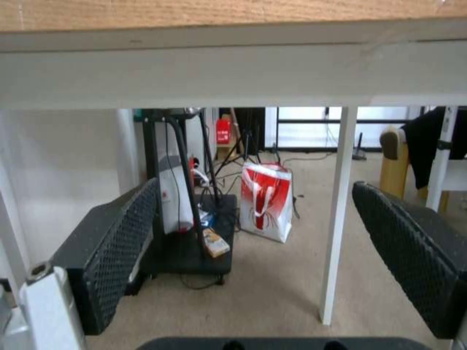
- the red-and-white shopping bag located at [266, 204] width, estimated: 12 in
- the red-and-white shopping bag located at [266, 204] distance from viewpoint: 52 in
